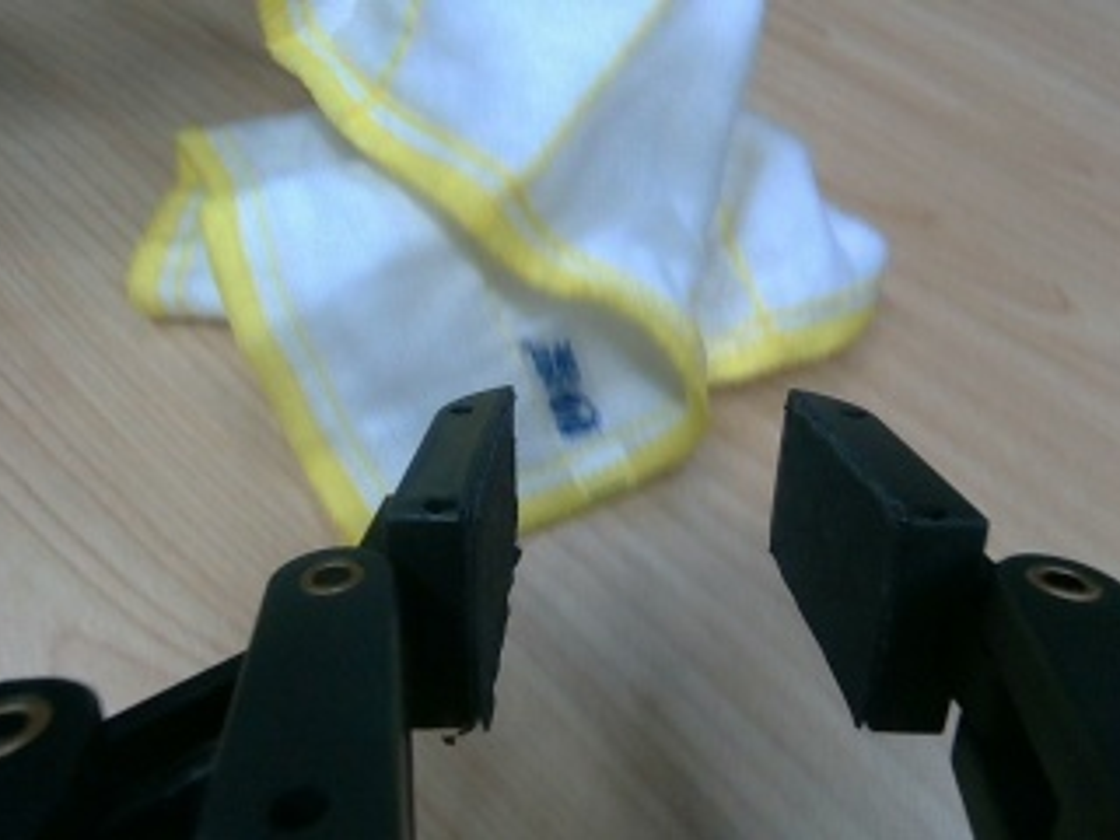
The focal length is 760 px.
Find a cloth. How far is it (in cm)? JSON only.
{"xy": [530, 222], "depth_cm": 13.1}
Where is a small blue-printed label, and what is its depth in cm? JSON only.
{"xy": [554, 362], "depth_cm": 14.7}
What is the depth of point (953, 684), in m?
0.07
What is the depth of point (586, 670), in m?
0.14
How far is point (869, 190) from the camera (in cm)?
22.1
